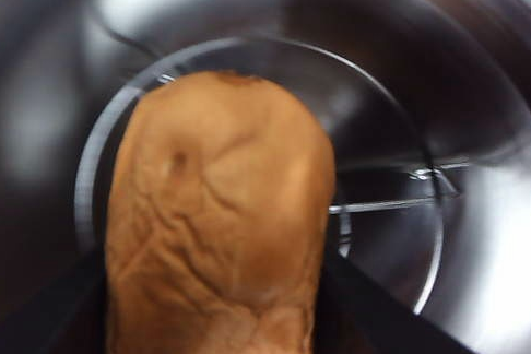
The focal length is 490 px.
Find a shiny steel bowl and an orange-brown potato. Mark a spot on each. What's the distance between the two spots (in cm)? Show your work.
Shiny steel bowl: at (460, 195), depth: about 15.5 cm
Orange-brown potato: at (217, 233), depth: about 8.9 cm
Difference in the image plane: about 7.8 cm
Depth difference = 15.5 - 8.9 = 6.6 cm
Distance = sqrt(difference in the image plane^2 + depth difference^2) = sqrt(7.8^2 + 6.6^2) = 10.2 cm
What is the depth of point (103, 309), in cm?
9.9
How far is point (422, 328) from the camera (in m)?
0.078
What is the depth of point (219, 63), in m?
0.158
